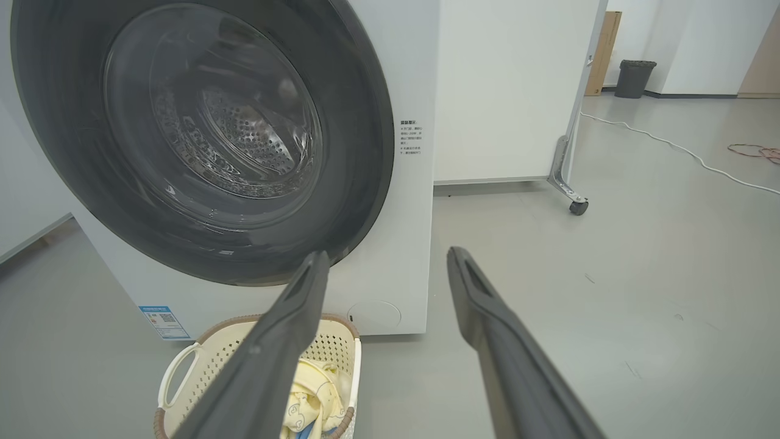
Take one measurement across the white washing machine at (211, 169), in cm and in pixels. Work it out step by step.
Real span ≈ 50.9 cm
Edge pixels: (56, 169), (432, 169)
Span in pixels = 432 − 56 = 376 px
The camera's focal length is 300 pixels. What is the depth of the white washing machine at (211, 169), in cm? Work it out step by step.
Distance from the camera = focal length × real span / span in pixels = 300 × 50.9 / 376 = 40.6 cm
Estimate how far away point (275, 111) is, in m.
0.41
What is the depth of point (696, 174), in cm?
123.2
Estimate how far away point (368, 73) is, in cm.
32.1
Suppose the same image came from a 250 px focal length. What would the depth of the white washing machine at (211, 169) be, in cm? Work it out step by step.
Distance from the camera = focal length × real span / span in pixels = 250 × 50.9 / 376 = 33.8 cm
